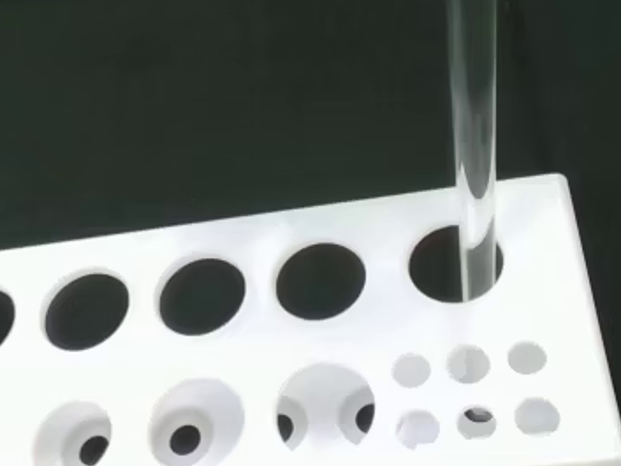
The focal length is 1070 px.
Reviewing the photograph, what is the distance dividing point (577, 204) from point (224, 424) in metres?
0.136

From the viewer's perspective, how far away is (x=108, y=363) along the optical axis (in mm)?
254

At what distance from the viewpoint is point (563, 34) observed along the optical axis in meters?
0.398

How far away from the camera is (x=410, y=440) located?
23.5 cm

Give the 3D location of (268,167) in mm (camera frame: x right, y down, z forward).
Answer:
(-15, -24, 391)

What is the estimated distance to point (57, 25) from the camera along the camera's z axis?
1.487 feet

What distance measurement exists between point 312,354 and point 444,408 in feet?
0.105

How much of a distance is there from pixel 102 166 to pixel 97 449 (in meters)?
0.112

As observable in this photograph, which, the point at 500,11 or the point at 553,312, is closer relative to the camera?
the point at 553,312

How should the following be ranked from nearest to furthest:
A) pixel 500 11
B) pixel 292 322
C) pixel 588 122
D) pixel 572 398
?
pixel 572 398 < pixel 292 322 < pixel 588 122 < pixel 500 11

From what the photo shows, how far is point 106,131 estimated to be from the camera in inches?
16.36

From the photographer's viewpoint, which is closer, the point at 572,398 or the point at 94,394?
the point at 572,398

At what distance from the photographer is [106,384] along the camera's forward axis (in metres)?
0.251

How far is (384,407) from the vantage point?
0.236 m

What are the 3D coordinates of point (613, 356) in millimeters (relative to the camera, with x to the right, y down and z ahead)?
(91, 37, 327)

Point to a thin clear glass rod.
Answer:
[472,48]

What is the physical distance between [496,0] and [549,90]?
0.050 m

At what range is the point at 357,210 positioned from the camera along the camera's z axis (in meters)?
0.264
